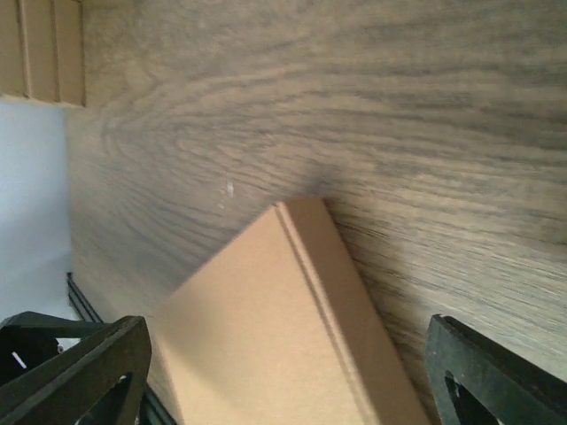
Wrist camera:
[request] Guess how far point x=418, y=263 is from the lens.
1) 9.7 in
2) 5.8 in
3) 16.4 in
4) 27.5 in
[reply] 2
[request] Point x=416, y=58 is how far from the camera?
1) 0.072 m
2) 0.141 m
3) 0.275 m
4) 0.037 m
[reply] 2
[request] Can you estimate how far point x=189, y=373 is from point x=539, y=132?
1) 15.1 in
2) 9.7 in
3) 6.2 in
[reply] 2
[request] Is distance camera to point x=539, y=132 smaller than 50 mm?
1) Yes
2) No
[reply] 2
